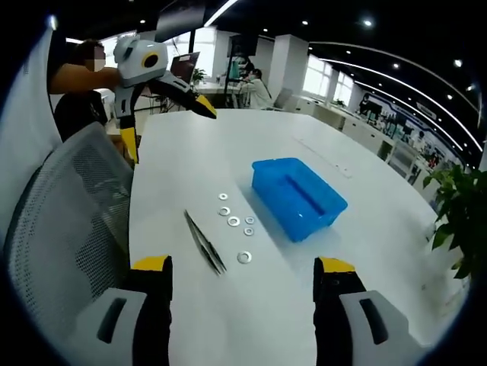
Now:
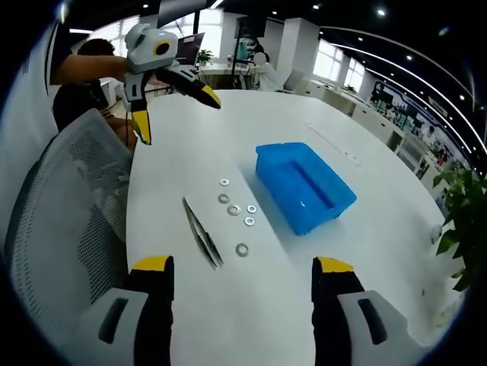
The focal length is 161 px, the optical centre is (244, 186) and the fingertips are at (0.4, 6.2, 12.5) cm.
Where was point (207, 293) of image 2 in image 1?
[212, 298]
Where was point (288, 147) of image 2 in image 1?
[282, 162]
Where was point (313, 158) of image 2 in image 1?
[306, 172]
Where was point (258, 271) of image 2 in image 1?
[258, 277]
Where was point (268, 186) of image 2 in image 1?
[265, 199]
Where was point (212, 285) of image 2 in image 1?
[215, 291]
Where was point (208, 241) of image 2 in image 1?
[211, 250]
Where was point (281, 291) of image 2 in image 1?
[283, 294]
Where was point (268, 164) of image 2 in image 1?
[264, 178]
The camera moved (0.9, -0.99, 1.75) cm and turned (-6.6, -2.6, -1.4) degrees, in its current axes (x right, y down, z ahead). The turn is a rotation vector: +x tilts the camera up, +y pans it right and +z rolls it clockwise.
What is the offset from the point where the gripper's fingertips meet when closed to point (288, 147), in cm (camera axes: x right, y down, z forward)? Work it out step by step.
In image 1: (282, 162)
Lens distortion: small
Corrected for the turn = (282, 162) rotated by (6.6, 2.6, 1.4) degrees = (292, 143)
Parallax in x = 292 - 288 = 4 px, too small to triangulate
Depth by eye ≈ 31.3 cm
Right of the camera ≈ 8.9 cm
Down from the camera ≈ -7.9 cm
Offset = (right, down, depth) - fingertips = (8.9, -7.9, 31.3) - (0.4, 6.2, 12.5) = (8.5, -14.1, 18.8) cm
Is that point where the fingertips would close? no
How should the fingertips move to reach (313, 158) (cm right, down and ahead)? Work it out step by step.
In image 1: (306, 172)
Lens distortion: small
Corrected for the turn = (306, 172) rotated by (6.6, 2.6, 1.4) degrees = (316, 154)
Parallax in y = 154 - 158 = -4 px, too small to triangulate
Depth by eye ≈ 30.5 cm
Right of the camera ≈ 14.1 cm
Down from the camera ≈ -5.6 cm
Offset = (right, down, depth) - fingertips = (14.1, -5.6, 30.5) - (0.4, 6.2, 12.5) = (13.7, -11.8, 18.0) cm
Is that point where the fingertips would close? no
